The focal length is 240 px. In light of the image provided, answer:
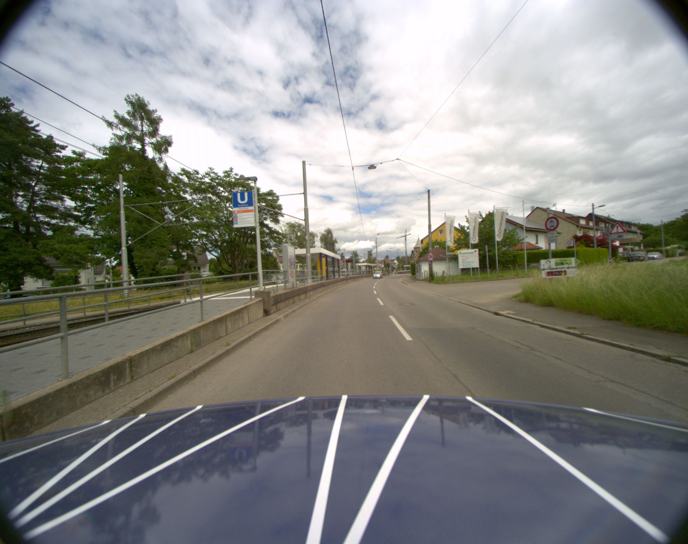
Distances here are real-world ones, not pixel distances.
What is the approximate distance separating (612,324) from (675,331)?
3.80 feet

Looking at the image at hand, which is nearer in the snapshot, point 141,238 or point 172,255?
point 141,238

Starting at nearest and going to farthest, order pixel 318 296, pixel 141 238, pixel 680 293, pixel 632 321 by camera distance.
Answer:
pixel 632 321
pixel 680 293
pixel 318 296
pixel 141 238

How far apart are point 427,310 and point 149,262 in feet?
75.4

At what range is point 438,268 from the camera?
3148cm

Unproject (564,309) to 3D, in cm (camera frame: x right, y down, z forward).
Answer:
(689, 110, 758)

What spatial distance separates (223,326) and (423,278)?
96.4 ft

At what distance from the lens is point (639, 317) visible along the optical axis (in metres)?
5.53

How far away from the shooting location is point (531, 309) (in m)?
8.73

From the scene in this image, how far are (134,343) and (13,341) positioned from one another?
27.2 ft

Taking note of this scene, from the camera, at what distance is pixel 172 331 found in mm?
4856

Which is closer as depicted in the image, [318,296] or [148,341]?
[148,341]

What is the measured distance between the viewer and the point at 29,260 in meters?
18.9

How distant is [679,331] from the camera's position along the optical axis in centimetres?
492

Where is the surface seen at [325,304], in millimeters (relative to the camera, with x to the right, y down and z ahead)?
(-1088, 1587, 12940)

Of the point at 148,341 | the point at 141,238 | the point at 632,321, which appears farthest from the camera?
the point at 141,238

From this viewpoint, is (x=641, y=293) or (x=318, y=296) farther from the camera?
(x=318, y=296)

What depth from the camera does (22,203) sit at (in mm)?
22839

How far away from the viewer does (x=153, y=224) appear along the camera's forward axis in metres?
21.9

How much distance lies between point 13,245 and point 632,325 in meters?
35.9

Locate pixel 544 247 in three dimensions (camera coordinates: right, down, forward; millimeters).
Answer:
(27790, -3799, 33780)

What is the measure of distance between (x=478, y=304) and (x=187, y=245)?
29487mm

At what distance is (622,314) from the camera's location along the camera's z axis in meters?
5.85
